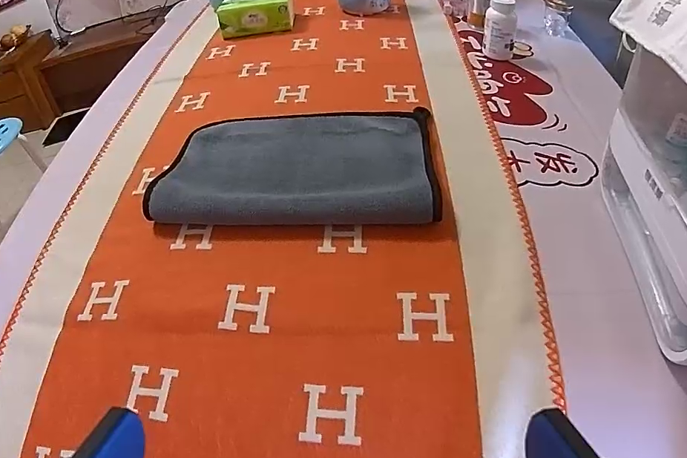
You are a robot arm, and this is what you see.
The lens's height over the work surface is thirty-two centimetres.
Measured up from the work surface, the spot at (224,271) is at zero centimetres.
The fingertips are nineteen centimetres off the work surface.
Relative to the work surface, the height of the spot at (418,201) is three centimetres.
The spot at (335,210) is two centimetres above the work surface.
